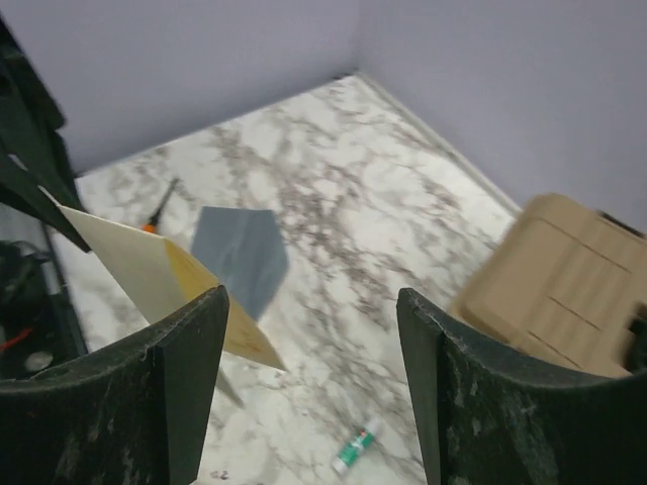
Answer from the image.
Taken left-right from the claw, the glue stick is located 4 cm right.
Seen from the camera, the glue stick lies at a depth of 49 cm.
